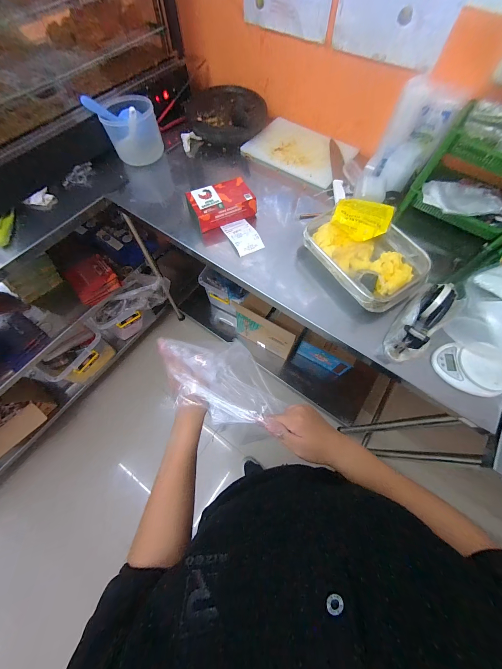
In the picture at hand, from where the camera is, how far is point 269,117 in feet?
3.080

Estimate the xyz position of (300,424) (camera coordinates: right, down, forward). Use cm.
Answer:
(6.8, 12.4, 33.2)

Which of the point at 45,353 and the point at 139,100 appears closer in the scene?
the point at 139,100

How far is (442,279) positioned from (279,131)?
2.561ft

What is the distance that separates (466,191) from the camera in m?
0.689

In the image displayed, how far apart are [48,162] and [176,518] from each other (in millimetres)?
1089

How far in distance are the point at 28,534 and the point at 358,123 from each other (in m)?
2.366

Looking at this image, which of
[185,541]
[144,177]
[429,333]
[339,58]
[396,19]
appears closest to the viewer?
[185,541]

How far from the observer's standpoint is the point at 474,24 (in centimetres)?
53.2

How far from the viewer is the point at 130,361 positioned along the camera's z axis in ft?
4.465

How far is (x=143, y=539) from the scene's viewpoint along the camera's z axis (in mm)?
324

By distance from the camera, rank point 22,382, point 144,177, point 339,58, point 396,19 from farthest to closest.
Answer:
point 22,382, point 144,177, point 339,58, point 396,19

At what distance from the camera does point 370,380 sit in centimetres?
117.1

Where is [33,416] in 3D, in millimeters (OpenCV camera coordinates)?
(-928, 349, 1031)

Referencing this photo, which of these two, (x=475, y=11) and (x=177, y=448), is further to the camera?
(x=475, y=11)

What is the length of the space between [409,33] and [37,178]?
3.687 ft

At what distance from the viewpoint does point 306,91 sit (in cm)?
81.4

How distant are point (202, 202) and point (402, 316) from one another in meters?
0.594

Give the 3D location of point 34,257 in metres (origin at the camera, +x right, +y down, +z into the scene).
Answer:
(-0.788, -0.282, 0.881)

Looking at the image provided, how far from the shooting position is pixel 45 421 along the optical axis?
3.518 ft

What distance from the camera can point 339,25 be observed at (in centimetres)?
66.2

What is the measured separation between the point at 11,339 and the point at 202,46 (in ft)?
4.353

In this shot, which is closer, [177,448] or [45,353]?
[177,448]
